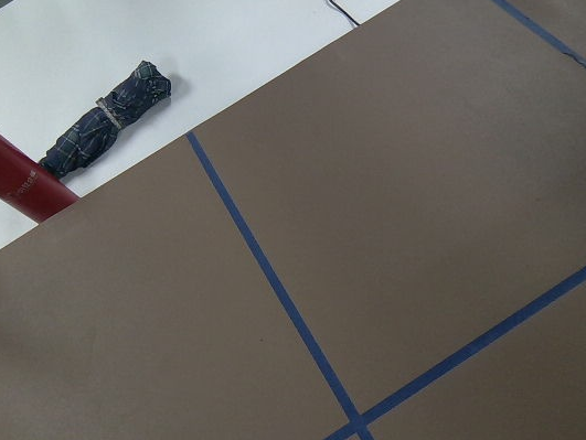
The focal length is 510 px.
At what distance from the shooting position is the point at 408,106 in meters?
0.576

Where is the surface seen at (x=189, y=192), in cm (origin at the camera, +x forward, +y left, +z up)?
(60.2, 12.0, 3.2)

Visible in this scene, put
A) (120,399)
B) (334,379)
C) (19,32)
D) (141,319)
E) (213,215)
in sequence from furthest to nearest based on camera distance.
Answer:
(19,32), (213,215), (141,319), (120,399), (334,379)

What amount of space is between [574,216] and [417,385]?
0.215 metres

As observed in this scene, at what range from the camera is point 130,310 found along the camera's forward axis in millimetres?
550

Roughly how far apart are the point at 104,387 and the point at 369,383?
266mm

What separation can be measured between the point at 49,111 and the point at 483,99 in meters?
0.702

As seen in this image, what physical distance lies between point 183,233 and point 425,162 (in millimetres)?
275

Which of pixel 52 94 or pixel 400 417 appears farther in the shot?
pixel 52 94

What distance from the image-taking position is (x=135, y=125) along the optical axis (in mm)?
819

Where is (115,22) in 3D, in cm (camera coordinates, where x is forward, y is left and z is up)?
(95.2, 32.2, 35.8)

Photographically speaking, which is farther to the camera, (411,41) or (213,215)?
(411,41)

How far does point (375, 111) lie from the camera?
0.585m

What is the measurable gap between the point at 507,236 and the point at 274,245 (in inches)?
9.10

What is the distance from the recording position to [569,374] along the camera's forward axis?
41.1 cm

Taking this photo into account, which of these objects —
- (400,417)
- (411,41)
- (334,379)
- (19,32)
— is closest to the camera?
(400,417)

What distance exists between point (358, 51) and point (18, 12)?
778mm

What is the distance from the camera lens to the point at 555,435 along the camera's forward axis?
395 mm

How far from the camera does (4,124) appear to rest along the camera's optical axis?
35.35 inches

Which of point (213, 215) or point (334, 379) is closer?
point (334, 379)

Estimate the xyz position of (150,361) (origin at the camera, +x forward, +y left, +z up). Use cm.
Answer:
(51.7, 14.3, -14.2)

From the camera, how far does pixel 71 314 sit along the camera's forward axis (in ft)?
1.861

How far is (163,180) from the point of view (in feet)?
2.035
